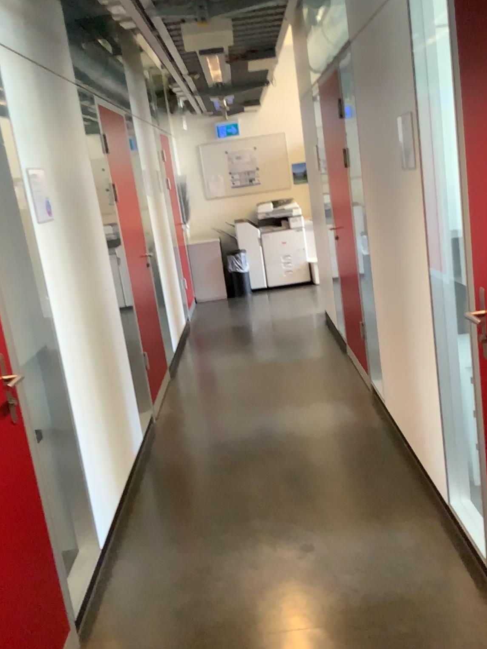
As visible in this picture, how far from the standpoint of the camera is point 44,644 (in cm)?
214

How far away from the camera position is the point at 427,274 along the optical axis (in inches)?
107

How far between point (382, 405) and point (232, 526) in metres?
1.44

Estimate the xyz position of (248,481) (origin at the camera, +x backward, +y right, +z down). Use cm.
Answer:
(-354, 3, 82)

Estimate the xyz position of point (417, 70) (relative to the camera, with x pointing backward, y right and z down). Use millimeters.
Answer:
(-2422, 624, -912)

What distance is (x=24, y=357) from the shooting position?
8.20ft

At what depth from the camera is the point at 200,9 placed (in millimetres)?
3007

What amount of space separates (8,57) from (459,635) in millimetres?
2638

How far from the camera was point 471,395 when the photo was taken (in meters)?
2.15

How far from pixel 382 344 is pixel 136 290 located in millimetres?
1738

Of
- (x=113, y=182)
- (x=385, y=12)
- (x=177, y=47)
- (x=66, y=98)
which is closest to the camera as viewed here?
(x=385, y=12)

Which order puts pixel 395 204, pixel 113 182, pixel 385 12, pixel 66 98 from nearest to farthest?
pixel 385 12 < pixel 395 204 < pixel 66 98 < pixel 113 182

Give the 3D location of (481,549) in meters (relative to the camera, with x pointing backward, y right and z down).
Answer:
(-2.30, 0.81, 0.76)

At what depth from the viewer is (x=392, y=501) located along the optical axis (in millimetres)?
3115

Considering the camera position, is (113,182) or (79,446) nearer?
(79,446)

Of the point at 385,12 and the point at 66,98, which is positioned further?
the point at 66,98

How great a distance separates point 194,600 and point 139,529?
656 mm

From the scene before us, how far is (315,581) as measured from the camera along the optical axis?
8.59 ft

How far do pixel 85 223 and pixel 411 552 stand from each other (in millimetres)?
2151

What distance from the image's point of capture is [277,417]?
14.3 feet

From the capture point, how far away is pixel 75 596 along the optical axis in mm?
2575

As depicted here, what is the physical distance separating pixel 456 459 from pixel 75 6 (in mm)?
3099
